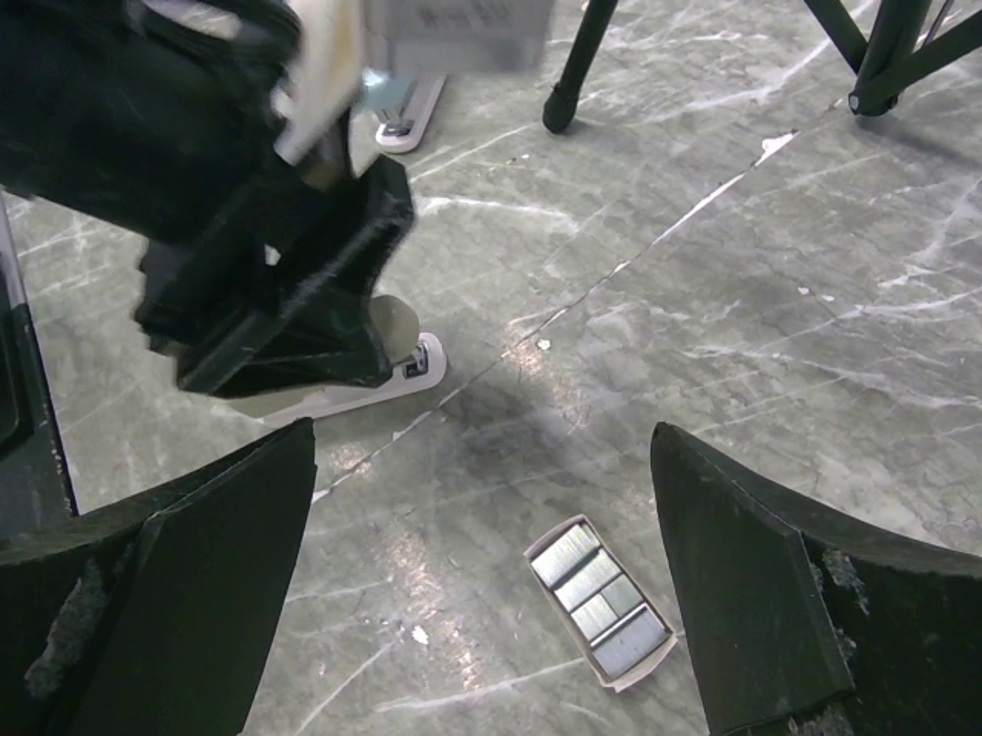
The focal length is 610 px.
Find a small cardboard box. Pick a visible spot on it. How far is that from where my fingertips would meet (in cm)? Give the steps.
Where the fingertips would meet: pixel (480, 439), depth: about 14.9 cm
Small cardboard box: pixel (652, 660), depth: about 22.0 cm
Forward = object depth - fingertip depth = 22.0 - 14.9 = 7.1 cm
Right of the fingertips: about 6.1 cm
Down from the fingertips: about 9.0 cm
Straight-line distance = sqrt(forward^2 + right^2 + down^2) = sqrt(7.1^2 + 6.1^2 + 9.0^2) = 13.0 cm
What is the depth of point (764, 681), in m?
0.084
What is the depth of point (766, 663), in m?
0.084
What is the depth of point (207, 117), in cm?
15.0
